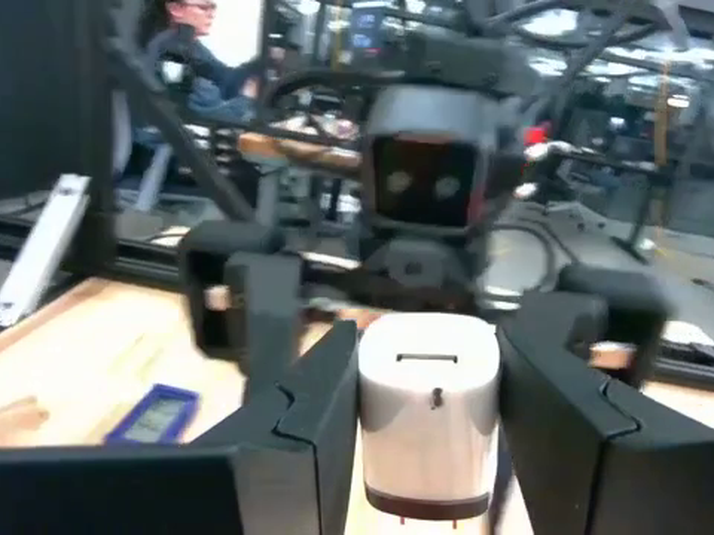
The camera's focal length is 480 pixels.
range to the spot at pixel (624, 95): 377 centimeters.
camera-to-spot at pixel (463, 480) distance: 9 centimeters.
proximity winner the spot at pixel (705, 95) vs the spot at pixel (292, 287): The spot at pixel (292, 287).
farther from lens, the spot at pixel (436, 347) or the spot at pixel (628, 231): The spot at pixel (628, 231).
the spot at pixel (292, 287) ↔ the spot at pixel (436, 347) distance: 8 centimeters.
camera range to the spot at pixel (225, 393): 39 centimeters.
